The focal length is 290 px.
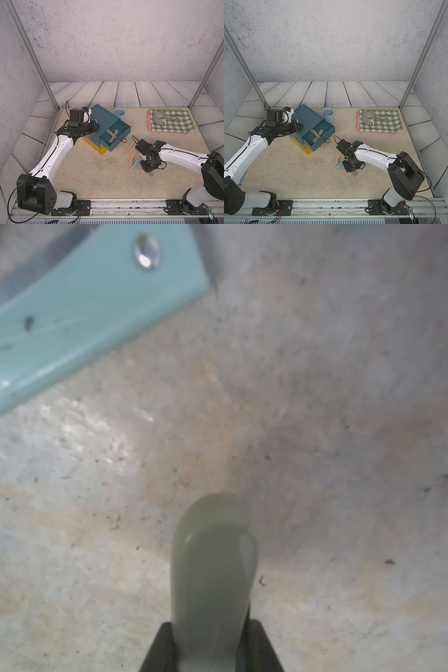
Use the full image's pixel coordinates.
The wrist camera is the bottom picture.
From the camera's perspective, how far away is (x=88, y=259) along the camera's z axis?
2.54 inches

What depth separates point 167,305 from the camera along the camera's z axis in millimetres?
70

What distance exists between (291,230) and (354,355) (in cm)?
3.5

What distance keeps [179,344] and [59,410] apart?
1.60 inches

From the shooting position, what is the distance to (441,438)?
9.7cm

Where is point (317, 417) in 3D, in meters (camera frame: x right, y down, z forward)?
(0.029, -0.008, 0.091)

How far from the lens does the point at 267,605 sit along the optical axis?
0.121 metres

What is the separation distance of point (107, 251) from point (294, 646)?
0.158m

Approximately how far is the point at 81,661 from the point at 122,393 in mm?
125

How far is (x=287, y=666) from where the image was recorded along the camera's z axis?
0.456 feet

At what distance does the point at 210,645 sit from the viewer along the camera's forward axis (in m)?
0.075

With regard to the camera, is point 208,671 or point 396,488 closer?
point 208,671

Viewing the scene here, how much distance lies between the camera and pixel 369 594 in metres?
0.124

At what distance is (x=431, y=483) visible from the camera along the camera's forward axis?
10.4 cm

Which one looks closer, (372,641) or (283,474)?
(283,474)

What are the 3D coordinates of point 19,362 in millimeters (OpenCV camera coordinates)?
(-51, -20, 71)

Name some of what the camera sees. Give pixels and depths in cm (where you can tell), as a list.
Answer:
- olive-green fruit knife (214, 591)
- mint-teal knife (30, 334): 6.9 cm
